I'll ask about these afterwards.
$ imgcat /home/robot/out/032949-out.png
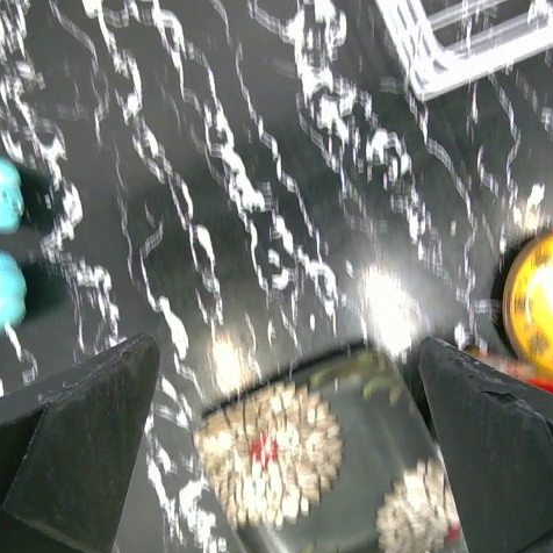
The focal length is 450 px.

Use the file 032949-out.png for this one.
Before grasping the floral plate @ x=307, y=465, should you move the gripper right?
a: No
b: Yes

b

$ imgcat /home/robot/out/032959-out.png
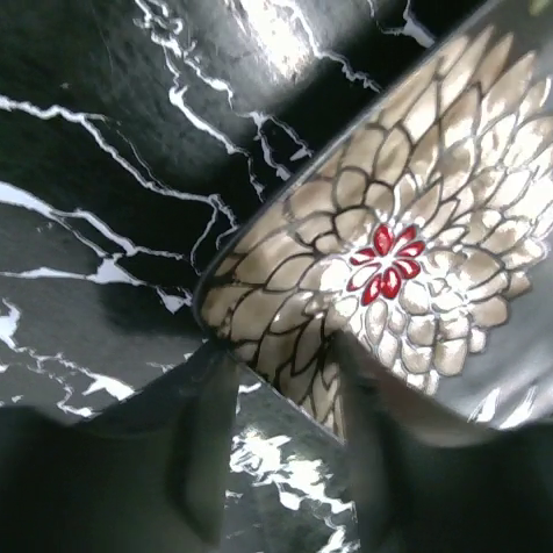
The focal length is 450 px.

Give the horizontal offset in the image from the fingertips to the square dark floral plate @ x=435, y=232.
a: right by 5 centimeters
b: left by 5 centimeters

a

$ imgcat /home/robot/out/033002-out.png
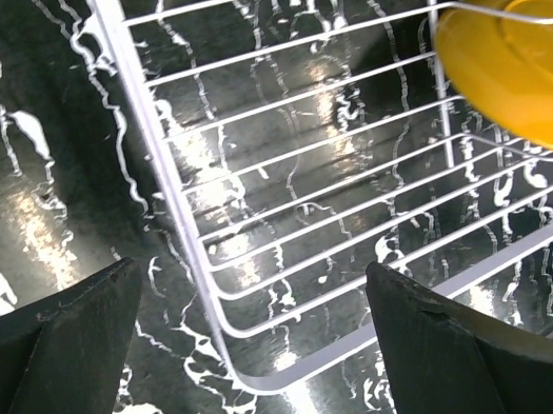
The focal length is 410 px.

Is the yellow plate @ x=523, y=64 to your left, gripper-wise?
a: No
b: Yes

a

